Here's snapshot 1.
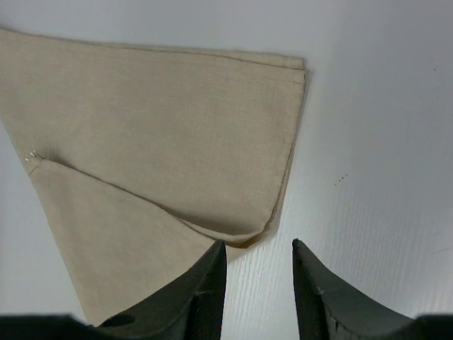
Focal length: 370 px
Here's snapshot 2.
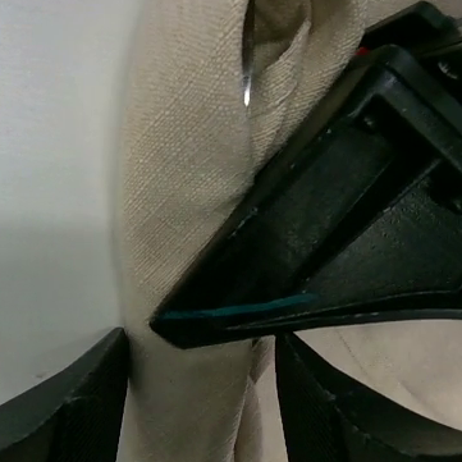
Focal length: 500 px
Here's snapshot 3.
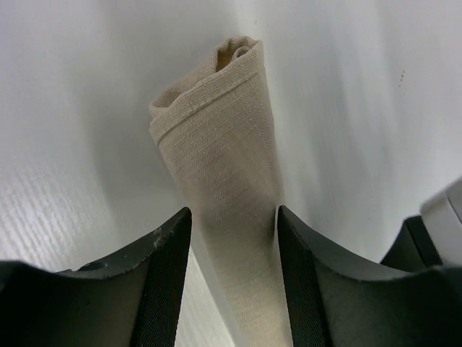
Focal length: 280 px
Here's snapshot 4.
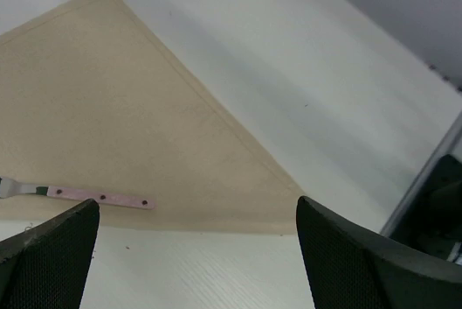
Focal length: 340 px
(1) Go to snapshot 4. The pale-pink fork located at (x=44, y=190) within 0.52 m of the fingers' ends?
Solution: Yes.
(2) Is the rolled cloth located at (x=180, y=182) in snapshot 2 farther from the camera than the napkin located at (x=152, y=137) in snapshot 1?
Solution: No.
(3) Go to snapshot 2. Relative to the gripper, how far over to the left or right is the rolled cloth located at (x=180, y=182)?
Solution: Left: 0.004 m.
